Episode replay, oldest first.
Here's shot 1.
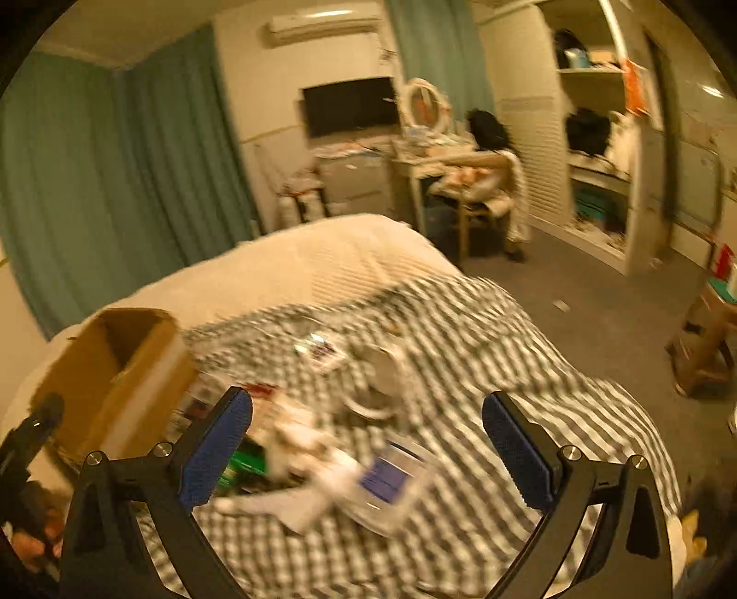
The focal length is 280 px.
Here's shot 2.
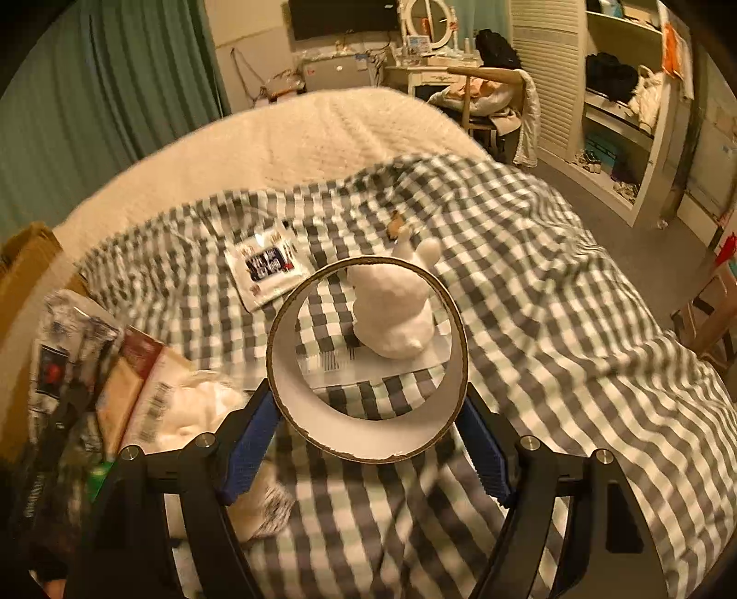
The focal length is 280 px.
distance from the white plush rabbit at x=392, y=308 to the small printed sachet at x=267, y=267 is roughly 0.12 metres
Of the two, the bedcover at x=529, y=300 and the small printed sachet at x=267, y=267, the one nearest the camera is the bedcover.
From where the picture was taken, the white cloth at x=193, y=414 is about 0.12 metres away.
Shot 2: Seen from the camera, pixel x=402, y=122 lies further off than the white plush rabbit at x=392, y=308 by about 0.13 metres.
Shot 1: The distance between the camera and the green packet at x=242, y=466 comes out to 0.26 metres.
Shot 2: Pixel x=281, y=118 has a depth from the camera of 0.34 metres.
